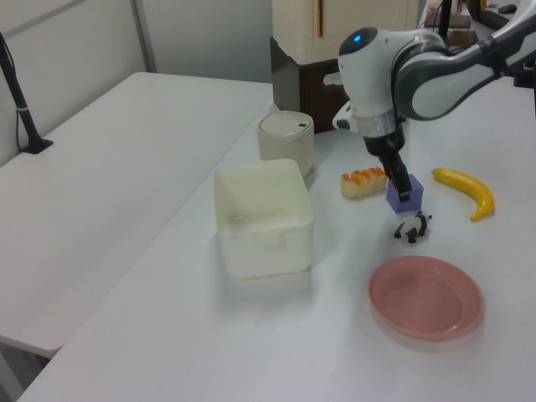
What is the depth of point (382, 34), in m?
0.828
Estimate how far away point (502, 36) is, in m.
0.734
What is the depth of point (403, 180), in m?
0.958
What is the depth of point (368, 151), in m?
0.980
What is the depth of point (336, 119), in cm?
97.0
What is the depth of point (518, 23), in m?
0.730
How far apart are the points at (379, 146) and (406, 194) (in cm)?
12.3
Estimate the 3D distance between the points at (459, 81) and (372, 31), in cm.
16.7
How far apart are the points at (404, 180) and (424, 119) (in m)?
0.178
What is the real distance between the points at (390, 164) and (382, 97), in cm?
14.8
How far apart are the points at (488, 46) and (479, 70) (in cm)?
3.6
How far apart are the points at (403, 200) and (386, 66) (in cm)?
28.5
